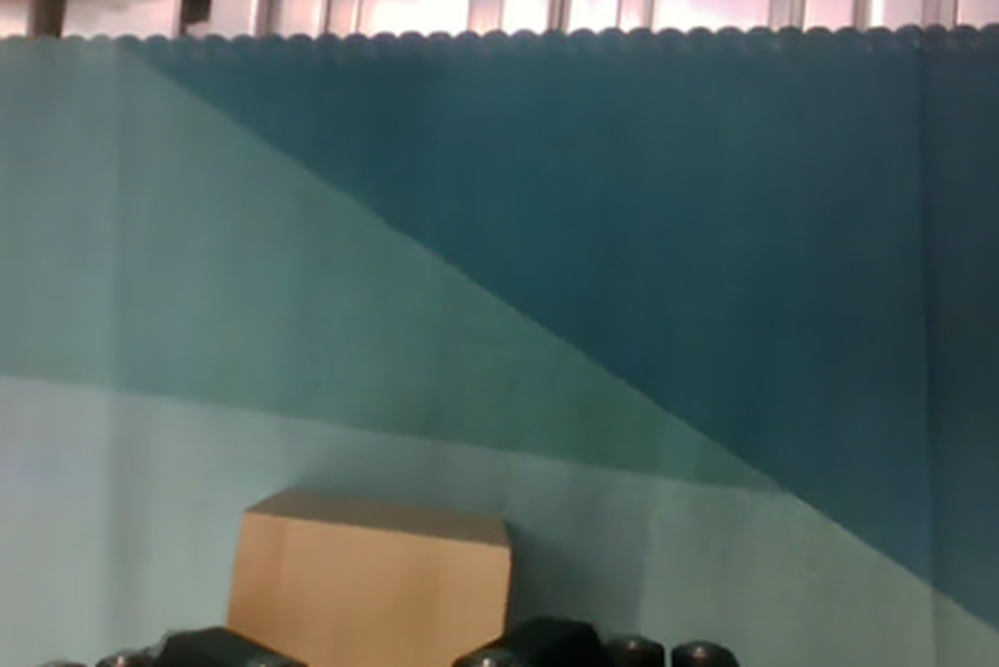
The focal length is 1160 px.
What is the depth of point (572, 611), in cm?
30.3
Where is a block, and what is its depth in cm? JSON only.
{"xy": [369, 580], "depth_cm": 24.9}
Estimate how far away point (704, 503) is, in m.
0.30
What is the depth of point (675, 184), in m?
0.31
